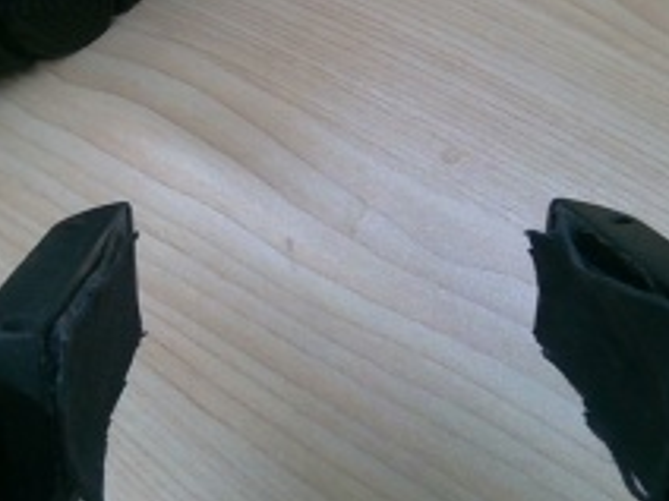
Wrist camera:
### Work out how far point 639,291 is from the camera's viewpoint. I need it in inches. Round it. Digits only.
3

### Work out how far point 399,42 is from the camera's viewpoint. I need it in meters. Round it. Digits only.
0.21

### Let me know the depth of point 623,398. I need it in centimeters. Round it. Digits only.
9

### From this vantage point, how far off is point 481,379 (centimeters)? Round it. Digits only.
17

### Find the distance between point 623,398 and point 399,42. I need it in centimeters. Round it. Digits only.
15

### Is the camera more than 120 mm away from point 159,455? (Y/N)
Y.

